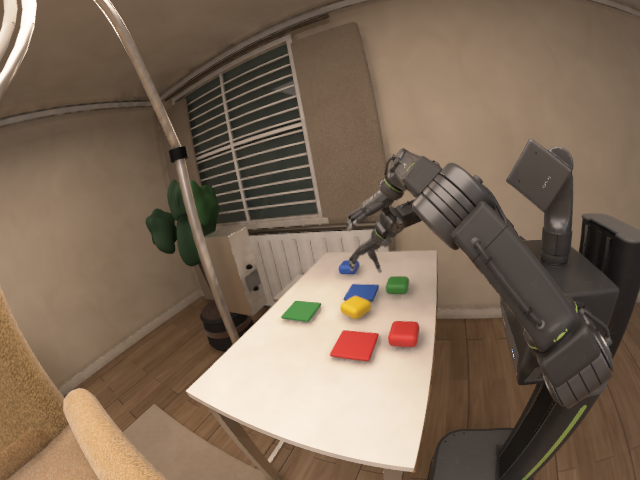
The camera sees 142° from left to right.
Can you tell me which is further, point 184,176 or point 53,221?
point 53,221

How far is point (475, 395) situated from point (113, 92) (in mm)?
4032

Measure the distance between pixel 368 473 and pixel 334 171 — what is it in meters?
1.901

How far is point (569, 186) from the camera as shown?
28.5 centimetres

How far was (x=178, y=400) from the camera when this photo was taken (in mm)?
1473

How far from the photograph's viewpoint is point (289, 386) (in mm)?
662

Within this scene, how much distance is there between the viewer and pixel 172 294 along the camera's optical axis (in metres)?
2.830

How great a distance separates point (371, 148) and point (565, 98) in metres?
1.548

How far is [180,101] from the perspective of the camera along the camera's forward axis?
218.2cm

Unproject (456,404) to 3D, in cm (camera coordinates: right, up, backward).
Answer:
(79.6, -96.0, -114.5)

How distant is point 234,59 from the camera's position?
6.224 ft

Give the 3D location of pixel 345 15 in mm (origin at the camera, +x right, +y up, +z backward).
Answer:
(193, 1700, -1428)

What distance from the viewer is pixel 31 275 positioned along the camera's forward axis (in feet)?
4.128

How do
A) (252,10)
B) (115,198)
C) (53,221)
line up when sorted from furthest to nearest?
1. (115,198)
2. (53,221)
3. (252,10)

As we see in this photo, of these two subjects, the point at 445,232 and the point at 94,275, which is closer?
the point at 445,232

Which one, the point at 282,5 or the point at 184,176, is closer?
the point at 184,176

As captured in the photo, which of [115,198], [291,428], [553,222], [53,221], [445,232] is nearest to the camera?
[445,232]

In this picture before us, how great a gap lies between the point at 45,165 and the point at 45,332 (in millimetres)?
1577

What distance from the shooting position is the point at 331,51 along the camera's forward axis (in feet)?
4.931

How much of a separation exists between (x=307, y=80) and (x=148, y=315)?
2937 millimetres

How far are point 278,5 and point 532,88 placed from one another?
1927 mm

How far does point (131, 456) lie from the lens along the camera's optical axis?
298 millimetres

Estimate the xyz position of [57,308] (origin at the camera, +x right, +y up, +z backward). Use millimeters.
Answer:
(-2501, -653, -1480)
